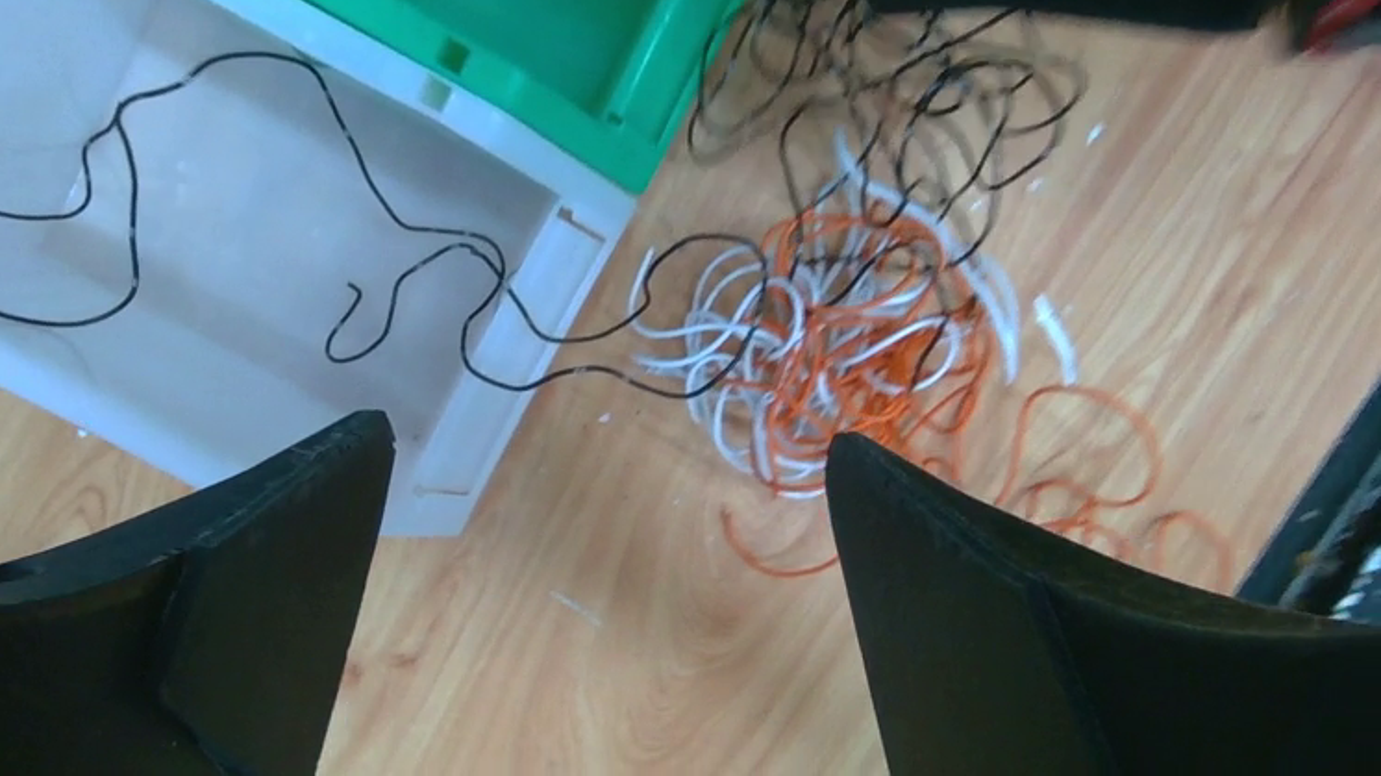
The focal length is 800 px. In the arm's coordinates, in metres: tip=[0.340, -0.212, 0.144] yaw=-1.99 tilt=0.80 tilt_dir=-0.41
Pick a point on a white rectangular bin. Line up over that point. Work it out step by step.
White rectangular bin: pixel (63, 6)
Where the gripper would land: (614, 364)
Error right in the image ~ -0.155 m
Error up in the image ~ 0.103 m
Image right, in the arm's axes = (cos(yaw), sin(yaw)) = (cos(-1.99), sin(-1.99)) = (-0.407, -0.913)
Image up, in the arm's axes = (-sin(yaw), cos(yaw)) = (0.913, -0.407)
Move = error right * image right + error up * image up = -0.155 * (-0.407, -0.913) + 0.103 * (0.913, -0.407) = (0.157, 0.100) m
New position = tip + move = (0.340, -0.212) + (0.157, 0.100) = (0.497, -0.112) m
Distance to move = sqrt(0.157**2 + 0.100**2) = 0.186 m
Lined up before the move (within 0.02 m)? 0.186 >= 0.02, so no
